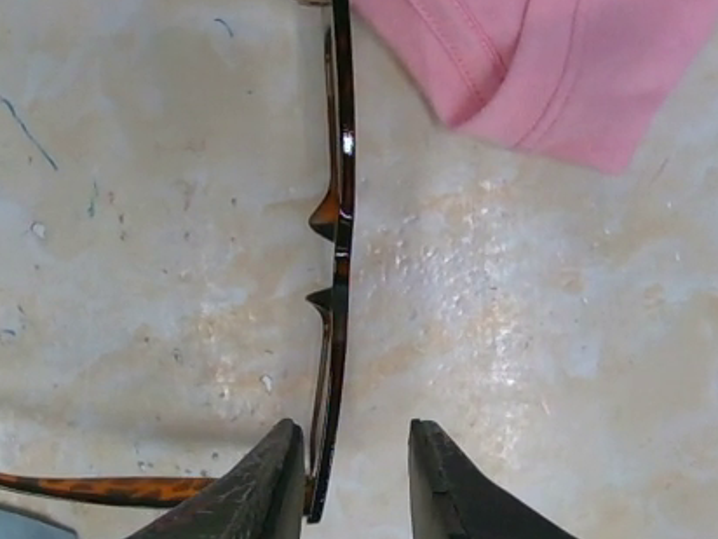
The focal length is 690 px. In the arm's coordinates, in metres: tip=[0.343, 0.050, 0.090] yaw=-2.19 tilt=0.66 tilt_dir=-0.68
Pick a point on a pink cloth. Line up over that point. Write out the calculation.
Pink cloth: pixel (544, 28)
Where the gripper would land: (352, 350)
Gap right in the image ≈ 0.050 m
Gap up in the image ≈ 0.095 m
Image right, in the arm's axes = (cos(yaw), sin(yaw)) = (cos(-2.19), sin(-2.19)) = (-0.580, -0.814)
Image up, in the arm's axes = (-sin(yaw), cos(yaw)) = (0.814, -0.580)
Move = gap right * image right + gap up * image up = 0.050 * (-0.580, -0.814) + 0.095 * (0.814, -0.580) = (0.048, -0.096) m
Goal = tip + move = (0.343, 0.050) + (0.048, -0.096) = (0.391, -0.046) m
Length of the move = sqrt(0.048^2 + (-0.096)^2) = 0.107 m
Lined up already (within 0.02 m)? 0.107 >= 0.02, so no
